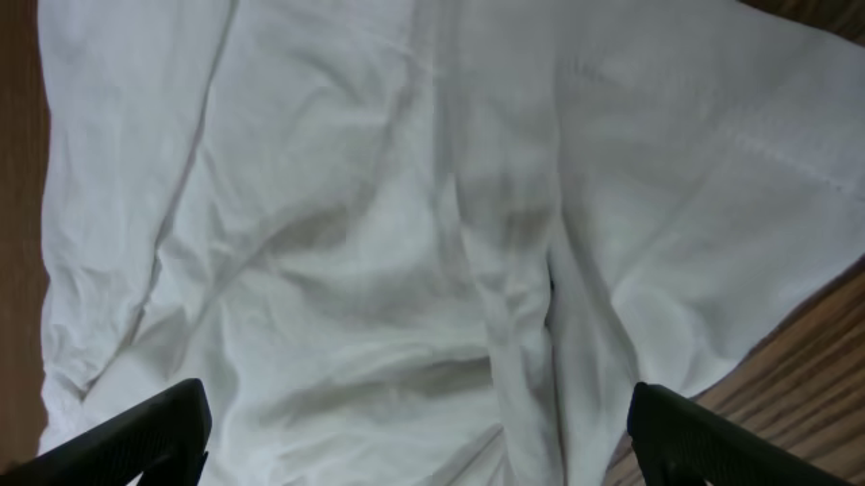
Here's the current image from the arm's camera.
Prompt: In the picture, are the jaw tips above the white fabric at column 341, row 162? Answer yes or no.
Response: No

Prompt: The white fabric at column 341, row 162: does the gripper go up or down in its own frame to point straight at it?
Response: up

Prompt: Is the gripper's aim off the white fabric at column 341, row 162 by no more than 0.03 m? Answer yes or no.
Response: No

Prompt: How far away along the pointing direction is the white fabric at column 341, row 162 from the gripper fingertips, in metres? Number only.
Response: 0.077

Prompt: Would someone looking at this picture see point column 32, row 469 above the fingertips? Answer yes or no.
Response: No

